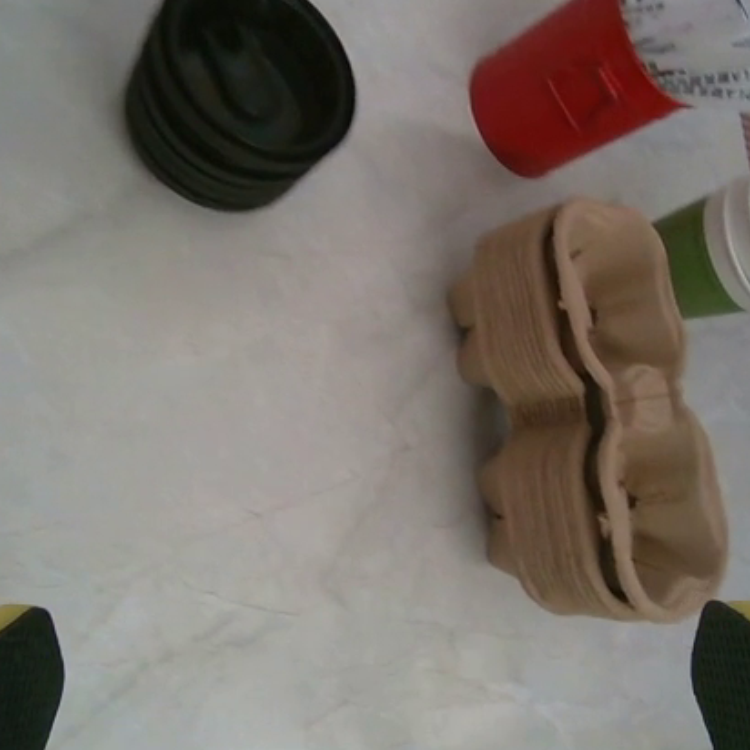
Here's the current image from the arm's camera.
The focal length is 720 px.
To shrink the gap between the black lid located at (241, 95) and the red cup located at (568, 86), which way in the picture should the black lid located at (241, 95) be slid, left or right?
Right.

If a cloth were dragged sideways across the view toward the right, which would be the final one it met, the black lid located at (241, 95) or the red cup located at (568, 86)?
The red cup.

